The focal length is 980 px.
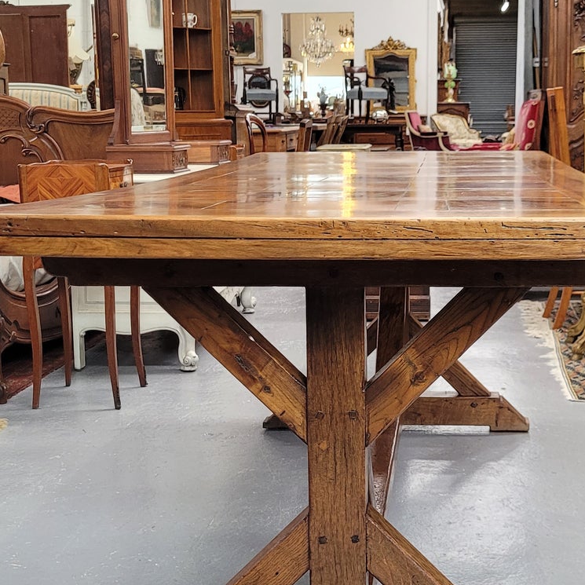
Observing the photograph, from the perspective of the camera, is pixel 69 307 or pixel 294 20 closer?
pixel 69 307

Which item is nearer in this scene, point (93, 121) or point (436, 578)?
point (436, 578)

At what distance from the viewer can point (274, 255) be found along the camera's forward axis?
1262mm

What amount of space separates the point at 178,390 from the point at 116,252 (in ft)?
8.19

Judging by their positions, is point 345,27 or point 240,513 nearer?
point 240,513

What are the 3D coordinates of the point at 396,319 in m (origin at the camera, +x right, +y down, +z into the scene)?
(0.32, 0.08, 2.94)

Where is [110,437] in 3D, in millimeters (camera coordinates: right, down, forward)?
(-586, 470, 3187)

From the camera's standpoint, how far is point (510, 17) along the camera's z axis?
24.6 m

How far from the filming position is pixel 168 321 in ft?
13.8

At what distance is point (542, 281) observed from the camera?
1426mm

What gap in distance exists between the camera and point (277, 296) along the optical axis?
18.9ft

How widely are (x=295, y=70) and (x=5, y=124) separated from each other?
12626 mm

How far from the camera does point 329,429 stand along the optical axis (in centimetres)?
158

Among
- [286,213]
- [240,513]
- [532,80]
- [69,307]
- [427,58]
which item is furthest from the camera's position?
[427,58]

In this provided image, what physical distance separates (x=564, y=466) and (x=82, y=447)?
4.87 feet

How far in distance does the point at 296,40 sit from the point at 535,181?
1566cm

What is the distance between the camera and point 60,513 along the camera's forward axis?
2564 millimetres

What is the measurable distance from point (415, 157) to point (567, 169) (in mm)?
936

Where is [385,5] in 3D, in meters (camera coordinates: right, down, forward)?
(1.60, -4.89, 16.67)

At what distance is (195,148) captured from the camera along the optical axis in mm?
6111

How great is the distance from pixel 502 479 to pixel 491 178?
100 cm

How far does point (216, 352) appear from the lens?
5.25ft

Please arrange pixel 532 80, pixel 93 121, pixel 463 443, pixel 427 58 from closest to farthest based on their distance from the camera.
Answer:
pixel 463 443 < pixel 93 121 < pixel 532 80 < pixel 427 58
